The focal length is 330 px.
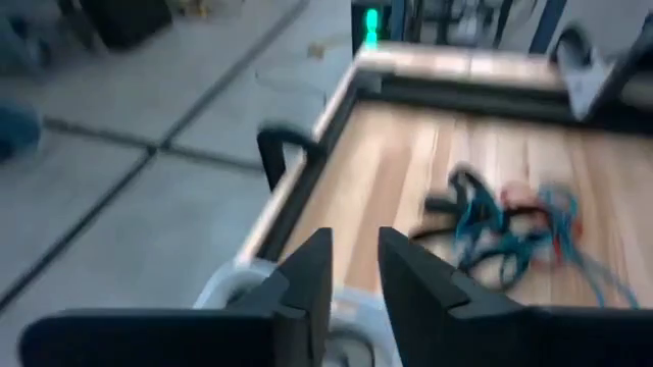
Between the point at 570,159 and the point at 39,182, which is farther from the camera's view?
the point at 39,182

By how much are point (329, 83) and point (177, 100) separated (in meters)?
1.028

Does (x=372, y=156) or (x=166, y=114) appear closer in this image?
(x=372, y=156)

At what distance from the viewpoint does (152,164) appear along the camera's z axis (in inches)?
69.89

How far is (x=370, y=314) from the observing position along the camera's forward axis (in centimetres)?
21.8

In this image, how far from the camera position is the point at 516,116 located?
0.436 m

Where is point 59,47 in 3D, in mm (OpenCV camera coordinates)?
(-2362, -1224, 2869)

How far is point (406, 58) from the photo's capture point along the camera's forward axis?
0.559 metres

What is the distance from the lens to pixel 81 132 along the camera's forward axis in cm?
204.7

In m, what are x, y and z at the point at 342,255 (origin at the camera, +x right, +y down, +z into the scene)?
(0.013, 0.067, 0.324)

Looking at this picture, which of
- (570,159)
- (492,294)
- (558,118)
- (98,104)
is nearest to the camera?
(492,294)

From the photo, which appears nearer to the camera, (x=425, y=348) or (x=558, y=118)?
(x=425, y=348)

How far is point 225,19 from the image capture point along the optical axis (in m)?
3.139

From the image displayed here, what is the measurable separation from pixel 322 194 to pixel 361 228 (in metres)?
0.065

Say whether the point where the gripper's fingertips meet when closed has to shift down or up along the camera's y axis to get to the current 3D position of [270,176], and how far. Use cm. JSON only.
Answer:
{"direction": "up", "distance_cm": 3.3}

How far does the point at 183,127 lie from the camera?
6.507 ft

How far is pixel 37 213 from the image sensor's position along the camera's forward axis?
5.272 ft

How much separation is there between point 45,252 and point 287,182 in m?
1.633

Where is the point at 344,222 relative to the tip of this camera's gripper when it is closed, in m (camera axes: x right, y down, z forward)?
(0.006, 0.019, 0.240)

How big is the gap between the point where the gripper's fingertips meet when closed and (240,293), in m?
0.166

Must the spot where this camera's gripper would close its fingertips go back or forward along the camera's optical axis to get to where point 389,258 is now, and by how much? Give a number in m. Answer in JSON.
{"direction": "back", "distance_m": 0.020}

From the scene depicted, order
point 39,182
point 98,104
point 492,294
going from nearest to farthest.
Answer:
point 492,294 < point 39,182 < point 98,104

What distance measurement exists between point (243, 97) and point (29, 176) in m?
1.265

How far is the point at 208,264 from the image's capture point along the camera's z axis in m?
1.329

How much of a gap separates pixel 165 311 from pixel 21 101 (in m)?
3.259

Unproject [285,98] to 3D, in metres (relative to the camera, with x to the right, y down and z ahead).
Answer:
(-0.278, -0.564, 2.109)

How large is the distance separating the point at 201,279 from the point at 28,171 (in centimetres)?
137.5
